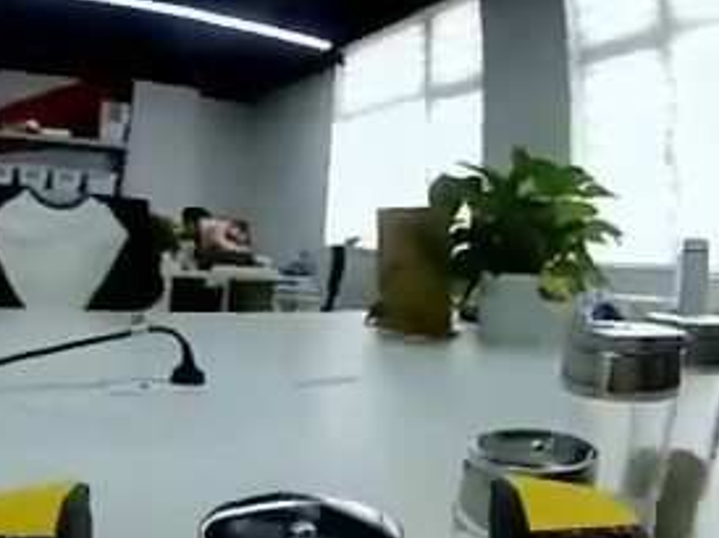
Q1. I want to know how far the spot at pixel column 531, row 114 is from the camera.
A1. 2.96 m or so.

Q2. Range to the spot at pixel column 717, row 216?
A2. The spot at pixel column 717, row 216 sits about 2.10 m away.

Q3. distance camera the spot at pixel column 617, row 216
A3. Approximately 2.56 m.

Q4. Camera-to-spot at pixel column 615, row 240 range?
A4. I'd say 0.97 m.

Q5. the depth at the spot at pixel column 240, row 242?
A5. I'd estimate 3.50 m.

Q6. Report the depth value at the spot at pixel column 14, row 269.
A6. Around 0.97 m.

